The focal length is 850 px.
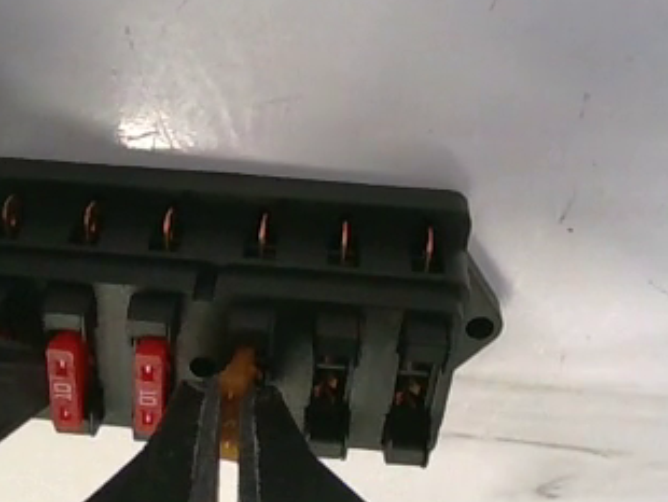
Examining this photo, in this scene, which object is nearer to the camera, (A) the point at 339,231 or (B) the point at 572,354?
(A) the point at 339,231

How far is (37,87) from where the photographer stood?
0.16 meters

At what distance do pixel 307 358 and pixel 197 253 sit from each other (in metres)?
0.03

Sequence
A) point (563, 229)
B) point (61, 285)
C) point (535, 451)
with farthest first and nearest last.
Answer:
1. point (535, 451)
2. point (563, 229)
3. point (61, 285)

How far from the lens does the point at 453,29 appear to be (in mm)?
152

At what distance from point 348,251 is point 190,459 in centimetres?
6.6

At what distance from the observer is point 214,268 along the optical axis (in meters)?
0.15

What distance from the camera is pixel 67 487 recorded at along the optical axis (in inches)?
8.64

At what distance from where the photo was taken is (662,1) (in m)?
0.15

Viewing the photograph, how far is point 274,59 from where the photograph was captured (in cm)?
15.5

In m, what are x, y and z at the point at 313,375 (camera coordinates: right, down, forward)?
(-0.004, 0.023, 0.158)

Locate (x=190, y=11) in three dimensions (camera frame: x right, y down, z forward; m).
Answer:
(-0.026, -0.042, 0.151)

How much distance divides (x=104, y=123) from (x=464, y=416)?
105 millimetres

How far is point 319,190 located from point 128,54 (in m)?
0.04

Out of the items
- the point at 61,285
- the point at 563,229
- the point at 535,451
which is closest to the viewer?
the point at 61,285

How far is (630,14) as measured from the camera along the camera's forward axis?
150 millimetres

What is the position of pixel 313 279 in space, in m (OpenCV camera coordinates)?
(-0.004, 0.005, 0.151)

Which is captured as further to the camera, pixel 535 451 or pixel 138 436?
pixel 535 451

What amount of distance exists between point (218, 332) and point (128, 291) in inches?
0.71

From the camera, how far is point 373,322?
0.500 ft

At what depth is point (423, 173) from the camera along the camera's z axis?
16.7 cm

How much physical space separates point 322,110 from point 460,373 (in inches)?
2.72

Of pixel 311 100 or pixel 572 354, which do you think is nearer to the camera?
pixel 311 100
